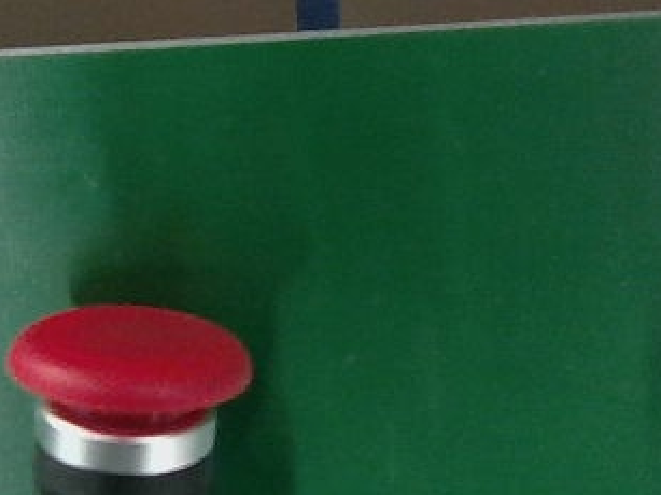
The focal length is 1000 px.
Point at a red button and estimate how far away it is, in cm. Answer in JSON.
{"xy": [125, 369], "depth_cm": 15.4}
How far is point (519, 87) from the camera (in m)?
0.170
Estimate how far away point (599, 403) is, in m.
0.181
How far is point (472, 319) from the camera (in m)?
0.178
